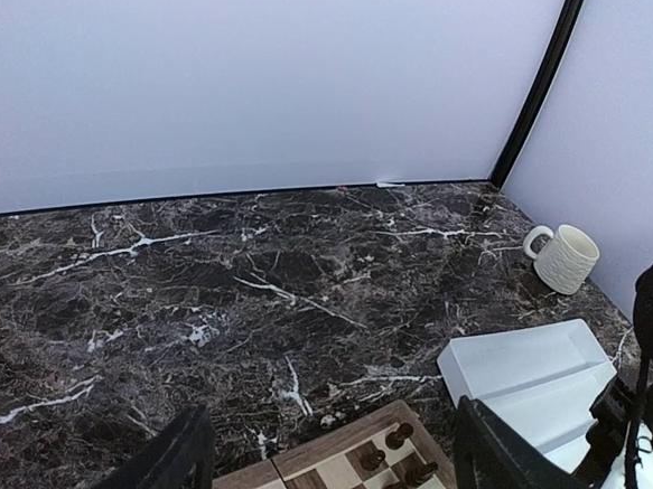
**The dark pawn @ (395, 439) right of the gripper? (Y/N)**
Y.

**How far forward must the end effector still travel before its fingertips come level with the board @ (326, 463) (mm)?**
I'd say 110mm.

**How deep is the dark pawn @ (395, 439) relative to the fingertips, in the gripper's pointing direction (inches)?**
Something like 5.2in.

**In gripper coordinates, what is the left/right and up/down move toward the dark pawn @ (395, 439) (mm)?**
It's 59mm to the right and 209mm down.

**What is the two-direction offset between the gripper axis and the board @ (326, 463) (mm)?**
It's 2mm to the left and 212mm down.

